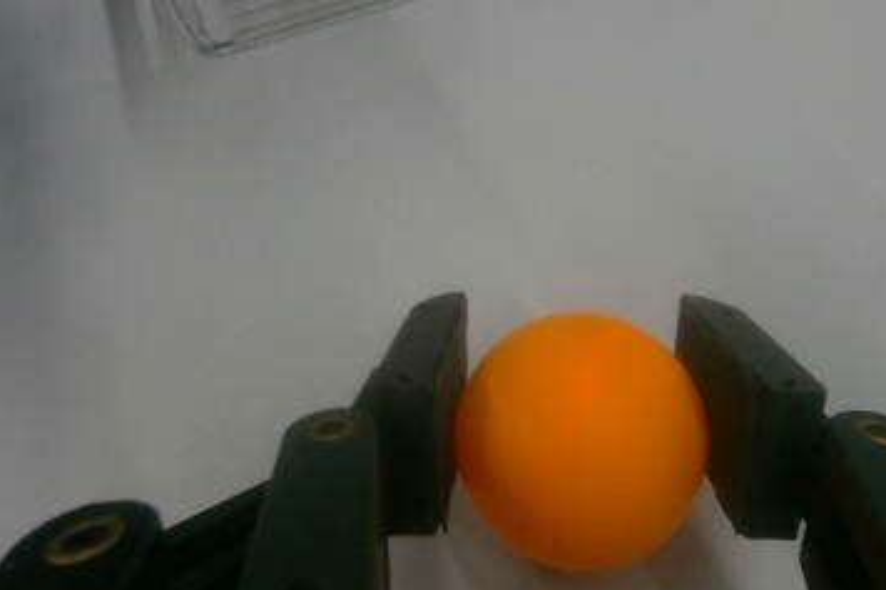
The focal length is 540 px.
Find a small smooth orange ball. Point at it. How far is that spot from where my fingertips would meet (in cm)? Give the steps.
Where the fingertips would meet: at (564, 330), depth ≈ 11.2 cm
Small smooth orange ball: at (581, 441), depth ≈ 6.2 cm
Forward = object depth − fingertip depth = 6.2 − 11.2 = -5.0 cm
Right of the fingertips ≈ -0.2 cm
Down from the fingertips ≈ 1.0 cm
Straight-line distance = √(forward² + right² + down²) = √((-5.0)² + (-0.2)² + 1.0²) = 5.1 cm
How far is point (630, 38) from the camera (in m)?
0.178
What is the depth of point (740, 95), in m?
0.164
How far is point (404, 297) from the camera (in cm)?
13.1
